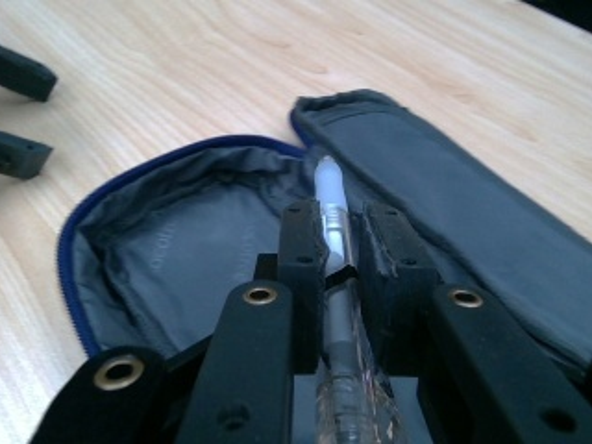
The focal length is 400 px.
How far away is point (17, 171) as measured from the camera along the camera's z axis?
213 millimetres

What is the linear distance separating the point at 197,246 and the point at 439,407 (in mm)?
150

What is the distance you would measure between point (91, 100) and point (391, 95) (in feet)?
0.668

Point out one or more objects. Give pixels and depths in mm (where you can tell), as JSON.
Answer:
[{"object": "opened grey case", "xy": [193, 250], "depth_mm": 197}, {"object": "pen", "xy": [333, 230]}]

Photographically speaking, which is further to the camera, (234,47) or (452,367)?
(234,47)

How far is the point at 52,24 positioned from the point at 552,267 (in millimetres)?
368

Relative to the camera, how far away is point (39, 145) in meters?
0.213

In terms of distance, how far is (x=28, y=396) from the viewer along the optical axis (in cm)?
16.5

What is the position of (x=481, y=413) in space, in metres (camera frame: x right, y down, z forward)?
(0.024, 0.025, 0.052)

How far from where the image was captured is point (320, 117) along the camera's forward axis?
22.3cm

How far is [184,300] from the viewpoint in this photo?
18.1 centimetres

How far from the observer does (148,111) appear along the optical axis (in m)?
0.262

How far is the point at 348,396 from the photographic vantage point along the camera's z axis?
3.11 inches

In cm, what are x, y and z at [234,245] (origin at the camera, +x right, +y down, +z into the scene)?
(-3.1, 1.2, 20.3)

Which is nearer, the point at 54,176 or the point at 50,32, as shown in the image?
the point at 54,176

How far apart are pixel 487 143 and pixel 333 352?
9.17 inches

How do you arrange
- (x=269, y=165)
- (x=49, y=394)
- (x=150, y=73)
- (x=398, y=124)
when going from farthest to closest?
(x=150, y=73)
(x=398, y=124)
(x=269, y=165)
(x=49, y=394)

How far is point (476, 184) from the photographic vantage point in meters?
0.222
